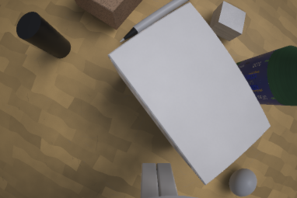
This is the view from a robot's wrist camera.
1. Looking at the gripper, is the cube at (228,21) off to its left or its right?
right
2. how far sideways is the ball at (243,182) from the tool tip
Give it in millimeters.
100 millimeters to the right
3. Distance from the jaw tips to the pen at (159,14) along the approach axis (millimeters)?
about 54 millimeters
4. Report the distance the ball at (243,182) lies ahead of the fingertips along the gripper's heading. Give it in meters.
about 0.009 meters
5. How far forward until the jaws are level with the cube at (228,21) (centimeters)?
about 3.8 centimeters
